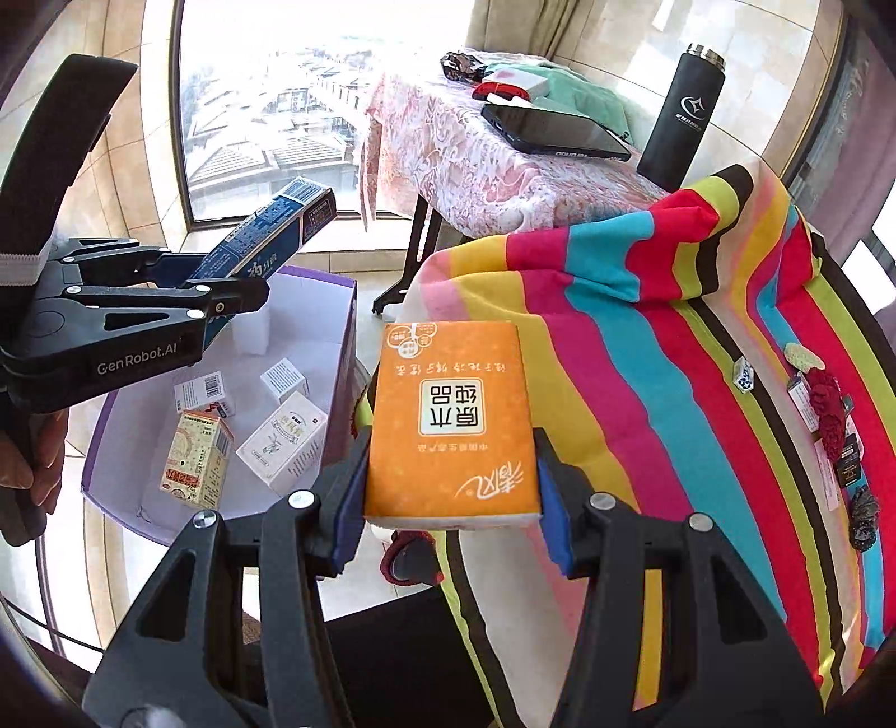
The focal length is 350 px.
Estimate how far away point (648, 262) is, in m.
0.241
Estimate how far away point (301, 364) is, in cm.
40.6
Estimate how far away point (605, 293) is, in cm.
24.4
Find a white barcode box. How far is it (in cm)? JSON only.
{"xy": [203, 392], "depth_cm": 30.9}
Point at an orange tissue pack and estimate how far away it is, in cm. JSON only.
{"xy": [452, 448], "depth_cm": 9.9}
